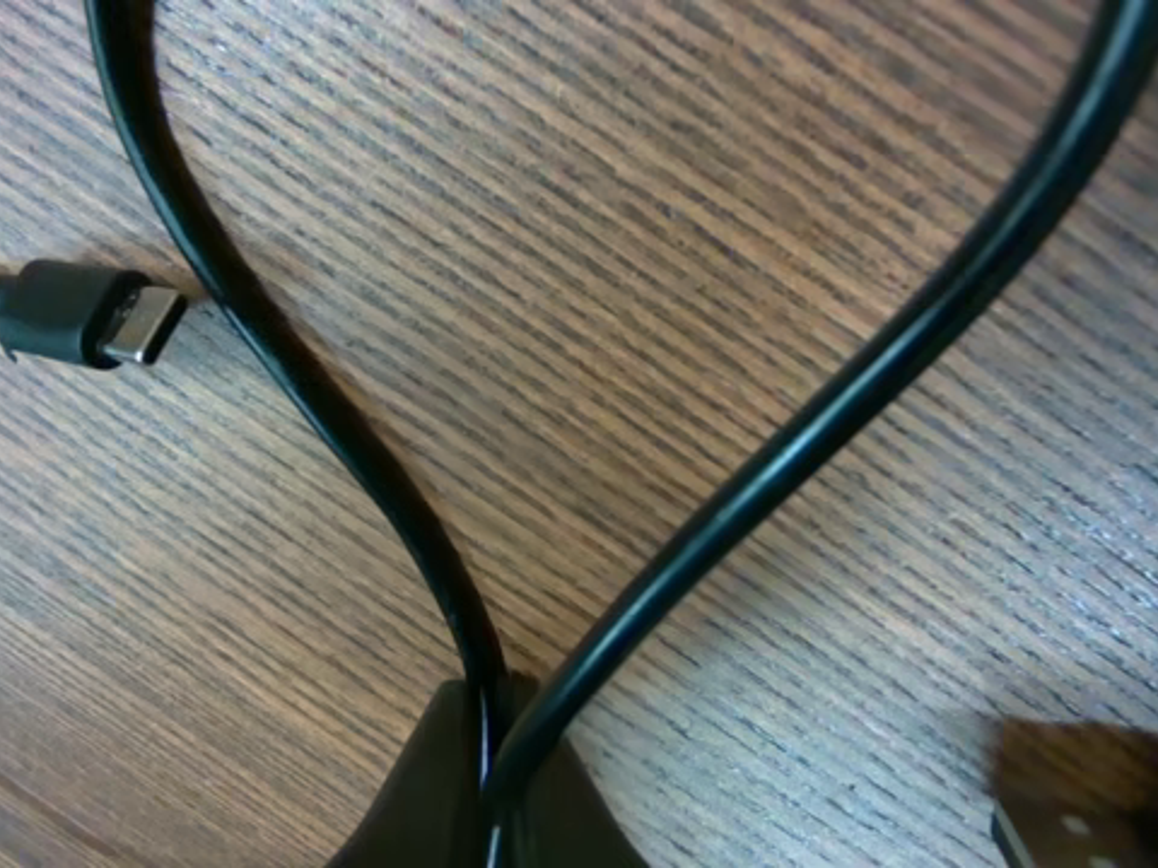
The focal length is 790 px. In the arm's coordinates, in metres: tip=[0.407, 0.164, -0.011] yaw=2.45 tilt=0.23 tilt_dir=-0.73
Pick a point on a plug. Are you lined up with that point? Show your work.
Plug: at (80, 314)
Going straight down, the gripper lands at: (496, 706)
Error right in the image ≈ -0.041 m
Error up in the image ≈ 0.049 m
Image right, in the arm's axes = (cos(yaw), sin(yaw)) = (cos(2.45), sin(2.45)) = (-0.770, 0.638)
Image up, in the arm's axes = (-sin(yaw), cos(yaw)) = (-0.638, -0.770)
Move = error right × image right + error up × image up = -0.041 × (-0.770, 0.638) + 0.049 × (-0.638, -0.770) = (0.000, -0.064) m
New position = tip + move = (0.407, 0.164) + (0.000, -0.064) = (0.407, 0.100) m
Length of the move = √(0.000² + (-0.064)²) = 0.064 m
Lined up (within 0.02 m)? 0.064 ≥ 0.02, so no
